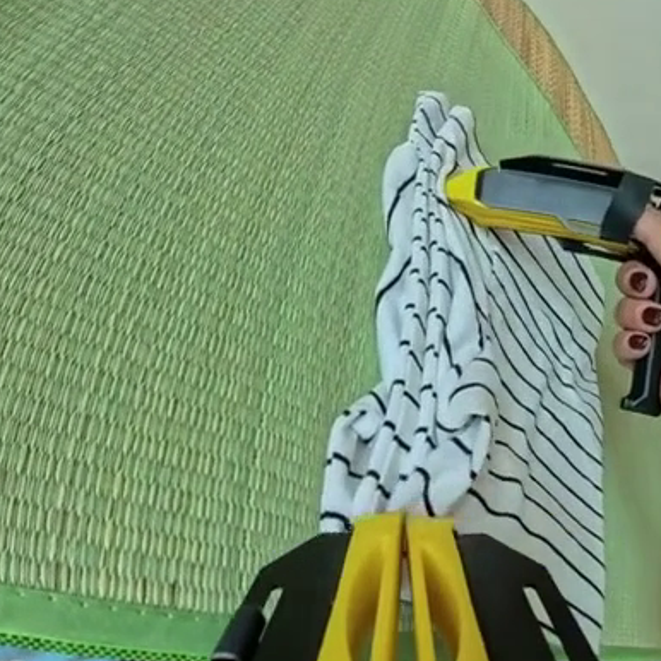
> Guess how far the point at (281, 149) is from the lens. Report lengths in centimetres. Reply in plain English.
The point at (281, 149) sits 35.9 centimetres from the camera.
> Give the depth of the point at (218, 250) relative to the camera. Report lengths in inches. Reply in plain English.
In camera coordinates, the point at (218, 250) has a depth of 11.3 inches.
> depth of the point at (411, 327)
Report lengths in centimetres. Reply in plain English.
The estimated depth of the point at (411, 327) from the camera is 34.8 centimetres.
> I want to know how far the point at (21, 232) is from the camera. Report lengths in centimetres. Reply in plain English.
The depth of the point at (21, 232) is 21.4 centimetres.
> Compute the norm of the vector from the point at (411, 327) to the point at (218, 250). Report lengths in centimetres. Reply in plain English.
The vector from the point at (411, 327) to the point at (218, 250) has a length of 14.2 centimetres.
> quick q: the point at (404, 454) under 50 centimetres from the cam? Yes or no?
yes
